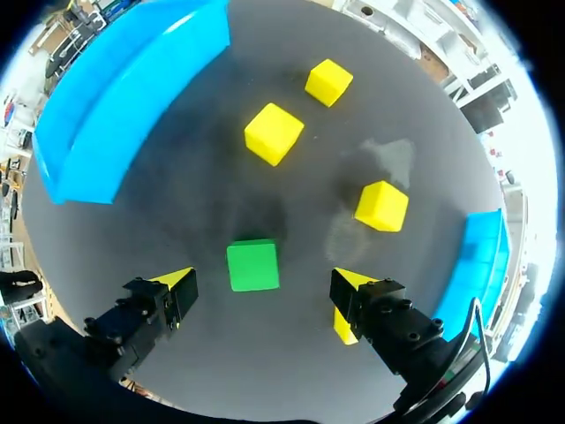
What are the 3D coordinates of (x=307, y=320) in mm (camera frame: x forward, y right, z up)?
(135, 31, -97)

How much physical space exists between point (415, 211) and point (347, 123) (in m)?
0.109

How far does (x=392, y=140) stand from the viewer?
149 millimetres

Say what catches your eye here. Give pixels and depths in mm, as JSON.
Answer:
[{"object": "green cube", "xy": [253, 265], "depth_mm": 106}]

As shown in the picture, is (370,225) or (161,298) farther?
(370,225)

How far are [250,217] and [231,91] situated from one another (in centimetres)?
11.7

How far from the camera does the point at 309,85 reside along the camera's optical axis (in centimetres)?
14.0

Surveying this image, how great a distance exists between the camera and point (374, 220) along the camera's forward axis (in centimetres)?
12.1

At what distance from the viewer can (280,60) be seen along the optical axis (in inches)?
5.94

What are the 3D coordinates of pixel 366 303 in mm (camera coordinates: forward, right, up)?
(66, 42, -43)

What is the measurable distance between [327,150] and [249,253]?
0.103m

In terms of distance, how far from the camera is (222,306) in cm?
13.4

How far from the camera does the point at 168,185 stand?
5.46 inches

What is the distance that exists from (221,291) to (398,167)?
0.638ft

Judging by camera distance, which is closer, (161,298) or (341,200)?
(161,298)

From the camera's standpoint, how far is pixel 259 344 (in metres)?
0.132

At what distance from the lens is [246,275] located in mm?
106
